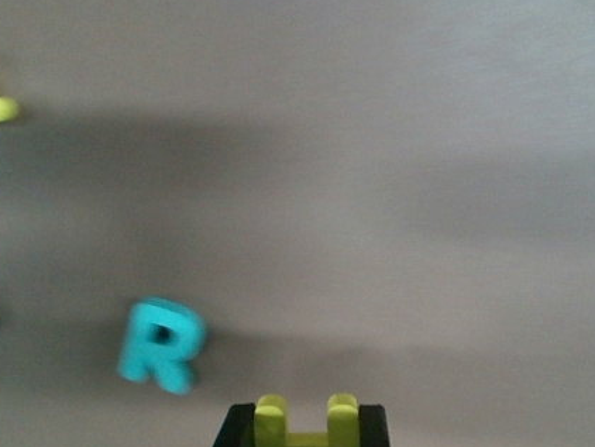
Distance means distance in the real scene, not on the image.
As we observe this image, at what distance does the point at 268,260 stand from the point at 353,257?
0.105ft

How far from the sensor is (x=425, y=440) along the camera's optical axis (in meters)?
0.22

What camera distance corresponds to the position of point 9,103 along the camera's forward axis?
7.86 inches

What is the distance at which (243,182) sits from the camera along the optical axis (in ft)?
0.66

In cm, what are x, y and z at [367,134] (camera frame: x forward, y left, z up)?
(19.4, -2.5, 3.2)

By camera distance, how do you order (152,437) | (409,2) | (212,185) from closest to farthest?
1. (409,2)
2. (212,185)
3. (152,437)

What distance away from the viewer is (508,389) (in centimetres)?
21.1

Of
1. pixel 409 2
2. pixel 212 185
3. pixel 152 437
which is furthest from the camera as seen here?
pixel 152 437

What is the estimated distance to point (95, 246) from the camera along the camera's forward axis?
213 millimetres

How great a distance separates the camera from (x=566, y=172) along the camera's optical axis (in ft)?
0.62

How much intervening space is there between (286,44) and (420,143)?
5.8cm

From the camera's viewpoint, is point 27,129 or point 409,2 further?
point 27,129

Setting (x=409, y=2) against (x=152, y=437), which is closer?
(x=409, y=2)

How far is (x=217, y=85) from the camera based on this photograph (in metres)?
0.20

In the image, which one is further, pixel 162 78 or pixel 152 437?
pixel 152 437

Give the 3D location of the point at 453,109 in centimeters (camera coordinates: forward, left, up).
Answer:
(18.9, -5.5, 4.0)

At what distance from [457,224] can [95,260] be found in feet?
0.45

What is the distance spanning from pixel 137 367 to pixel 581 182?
180 millimetres

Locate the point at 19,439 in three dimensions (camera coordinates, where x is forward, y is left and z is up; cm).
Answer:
(23.7, 11.7, -9.1)

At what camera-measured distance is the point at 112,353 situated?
0.733 feet

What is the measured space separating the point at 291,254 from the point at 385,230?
0.120ft

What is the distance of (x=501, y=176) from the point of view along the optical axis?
193 millimetres

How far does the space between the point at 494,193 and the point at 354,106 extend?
2.36 inches
